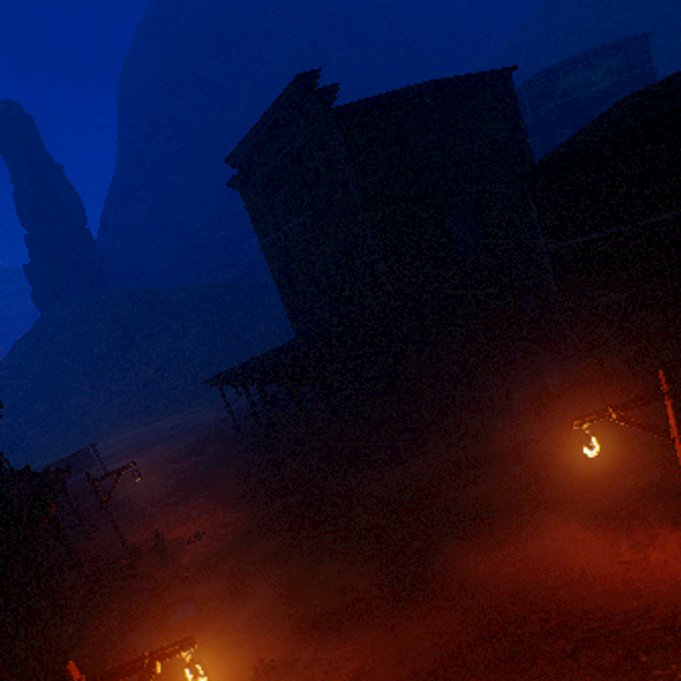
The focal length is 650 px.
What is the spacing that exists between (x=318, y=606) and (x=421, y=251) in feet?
48.2

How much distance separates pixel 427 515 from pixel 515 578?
462 cm

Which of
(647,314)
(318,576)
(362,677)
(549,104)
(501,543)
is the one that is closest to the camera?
(362,677)

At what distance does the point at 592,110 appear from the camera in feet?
183

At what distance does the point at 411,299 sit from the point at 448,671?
1603 cm

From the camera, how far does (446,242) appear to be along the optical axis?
25.2 meters

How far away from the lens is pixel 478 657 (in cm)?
1003

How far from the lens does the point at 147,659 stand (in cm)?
761

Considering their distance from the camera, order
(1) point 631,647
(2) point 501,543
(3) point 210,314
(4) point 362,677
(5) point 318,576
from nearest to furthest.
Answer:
1. (1) point 631,647
2. (4) point 362,677
3. (2) point 501,543
4. (5) point 318,576
5. (3) point 210,314

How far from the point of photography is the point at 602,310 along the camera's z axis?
18562mm

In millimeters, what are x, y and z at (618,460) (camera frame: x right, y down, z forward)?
(6817, 2969, 15617)

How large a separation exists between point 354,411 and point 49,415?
58171 mm

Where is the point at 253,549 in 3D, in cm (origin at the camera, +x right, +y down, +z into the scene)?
(-262, 624, 1858)

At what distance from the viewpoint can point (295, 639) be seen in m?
12.6

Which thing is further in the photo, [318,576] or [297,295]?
[297,295]

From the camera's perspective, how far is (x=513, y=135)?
2688 cm

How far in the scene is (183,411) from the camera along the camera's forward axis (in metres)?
58.0

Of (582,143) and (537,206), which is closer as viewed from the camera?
(582,143)

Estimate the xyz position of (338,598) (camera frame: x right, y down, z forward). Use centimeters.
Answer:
(-6, 576, 1374)

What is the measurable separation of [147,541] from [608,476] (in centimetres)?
1602

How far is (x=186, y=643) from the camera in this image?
765cm

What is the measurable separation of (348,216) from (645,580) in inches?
691

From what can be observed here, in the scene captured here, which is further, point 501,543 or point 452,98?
point 452,98
